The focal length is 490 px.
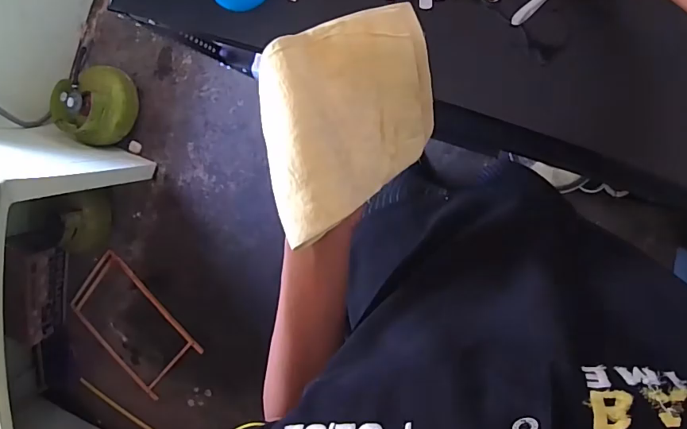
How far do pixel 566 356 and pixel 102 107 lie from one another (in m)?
1.45

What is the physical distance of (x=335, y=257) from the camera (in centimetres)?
43.8

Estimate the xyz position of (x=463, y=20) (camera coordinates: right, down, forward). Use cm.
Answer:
(12.4, -20.9, 48.4)

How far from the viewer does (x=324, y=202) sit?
390 mm

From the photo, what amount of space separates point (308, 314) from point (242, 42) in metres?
0.31

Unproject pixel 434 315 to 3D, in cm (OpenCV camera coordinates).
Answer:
(6.7, 7.7, 36.4)

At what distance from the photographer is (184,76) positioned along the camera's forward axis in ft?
5.13

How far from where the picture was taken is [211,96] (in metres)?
1.57

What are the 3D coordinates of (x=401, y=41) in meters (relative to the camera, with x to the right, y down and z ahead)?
(0.048, -0.152, 0.409)

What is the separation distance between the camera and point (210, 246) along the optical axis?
5.473 feet

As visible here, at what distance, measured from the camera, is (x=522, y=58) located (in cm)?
48.6

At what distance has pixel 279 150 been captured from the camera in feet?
1.33

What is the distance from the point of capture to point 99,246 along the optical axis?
168.5 centimetres

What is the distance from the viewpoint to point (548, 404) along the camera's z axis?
0.707 ft
